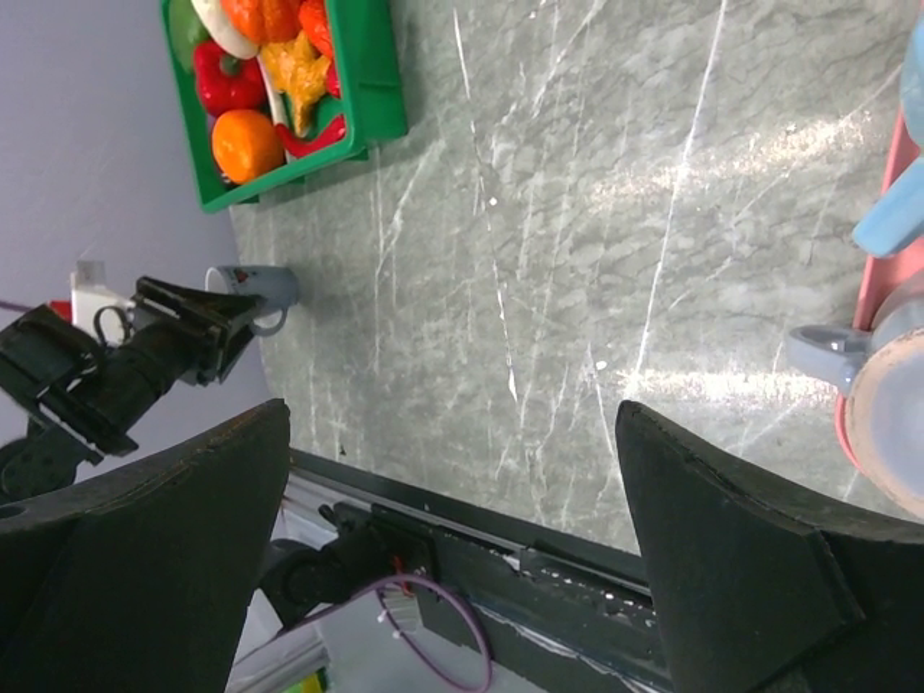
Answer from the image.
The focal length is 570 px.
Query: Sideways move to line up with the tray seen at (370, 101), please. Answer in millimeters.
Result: Left 76 millimeters
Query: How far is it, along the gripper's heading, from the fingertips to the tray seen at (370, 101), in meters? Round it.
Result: Approximately 0.34 meters
